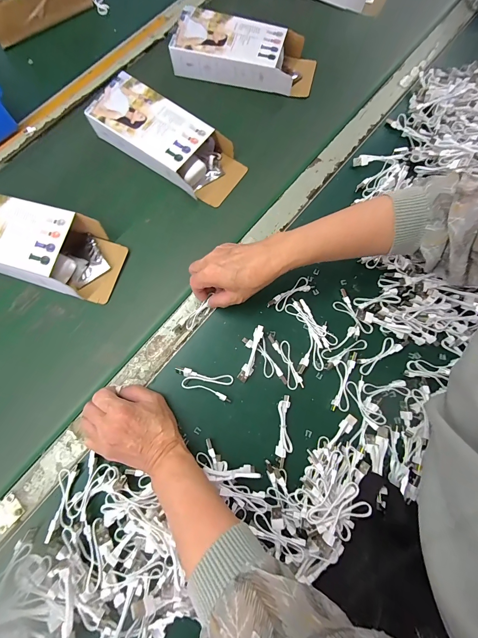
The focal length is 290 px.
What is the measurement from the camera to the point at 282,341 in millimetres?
405

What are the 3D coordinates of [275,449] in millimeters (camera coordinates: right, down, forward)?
(44, 162, 376)

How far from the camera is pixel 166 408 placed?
1.195 ft

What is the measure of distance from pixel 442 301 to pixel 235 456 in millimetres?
351

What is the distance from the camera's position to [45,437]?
14.74 inches

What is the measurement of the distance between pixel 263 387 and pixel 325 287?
0.558 feet

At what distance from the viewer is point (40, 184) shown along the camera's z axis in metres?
0.47

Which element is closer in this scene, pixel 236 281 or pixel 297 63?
pixel 236 281

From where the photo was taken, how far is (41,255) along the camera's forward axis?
377mm

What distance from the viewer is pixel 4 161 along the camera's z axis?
0.46m

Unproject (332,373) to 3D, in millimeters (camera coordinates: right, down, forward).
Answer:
(125, 71, 400)

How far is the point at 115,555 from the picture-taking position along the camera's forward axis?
31.8cm

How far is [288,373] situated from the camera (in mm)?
396

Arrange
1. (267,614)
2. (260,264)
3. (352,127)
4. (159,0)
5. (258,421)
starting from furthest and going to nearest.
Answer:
(159,0) → (352,127) → (258,421) → (260,264) → (267,614)

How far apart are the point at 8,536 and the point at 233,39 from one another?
0.79m

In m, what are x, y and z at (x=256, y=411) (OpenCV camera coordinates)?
(0.022, 0.120, 0.389)

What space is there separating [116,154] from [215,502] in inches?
21.10

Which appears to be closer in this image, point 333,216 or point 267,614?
point 267,614

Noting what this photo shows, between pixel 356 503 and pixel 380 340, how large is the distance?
0.662 feet

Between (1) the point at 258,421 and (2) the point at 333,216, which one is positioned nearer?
(2) the point at 333,216

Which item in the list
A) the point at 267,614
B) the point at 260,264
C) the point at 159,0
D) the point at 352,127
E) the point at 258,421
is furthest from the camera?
the point at 159,0

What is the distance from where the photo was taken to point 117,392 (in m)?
0.37

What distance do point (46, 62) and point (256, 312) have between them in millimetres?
634
